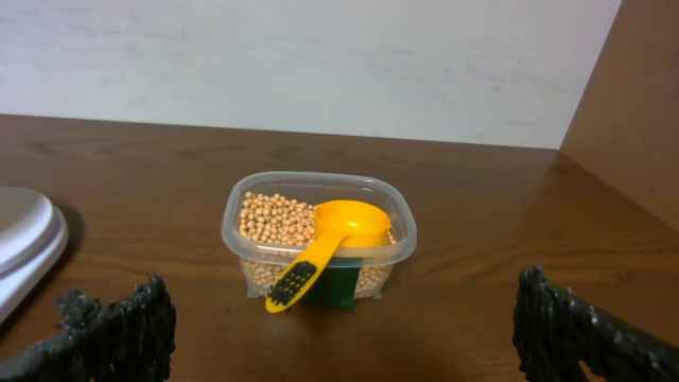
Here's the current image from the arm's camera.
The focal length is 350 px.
lateral gap from the gripper to the yellow scoop at (330, 241) - 5mm left
fingertip advance needed to reach the yellow scoop at (330, 241) - 145mm
